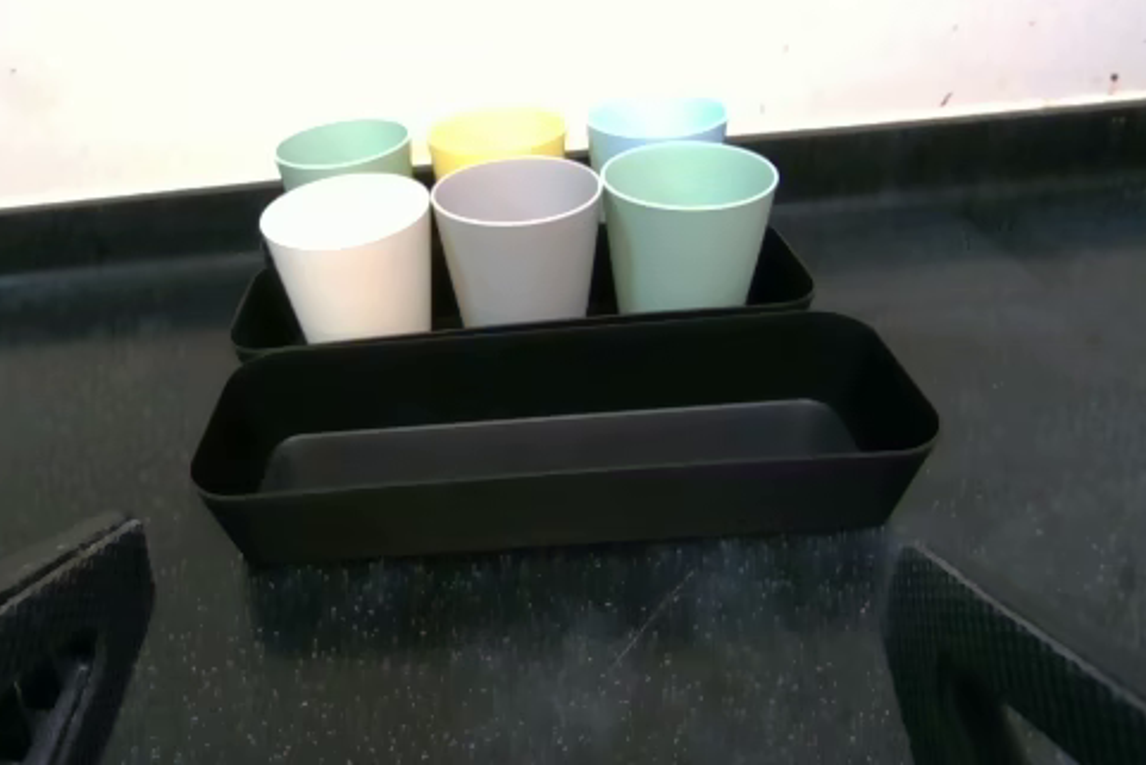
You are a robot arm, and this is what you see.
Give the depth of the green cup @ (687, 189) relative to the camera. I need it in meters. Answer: approximately 0.385 meters
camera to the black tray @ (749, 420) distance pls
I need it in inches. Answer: approximately 13.3 inches
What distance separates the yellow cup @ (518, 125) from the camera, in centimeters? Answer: approximately 44.4 centimeters
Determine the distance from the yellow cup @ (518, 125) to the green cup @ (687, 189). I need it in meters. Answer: approximately 0.112 meters
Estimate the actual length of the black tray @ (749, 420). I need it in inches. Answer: approximately 10.7 inches
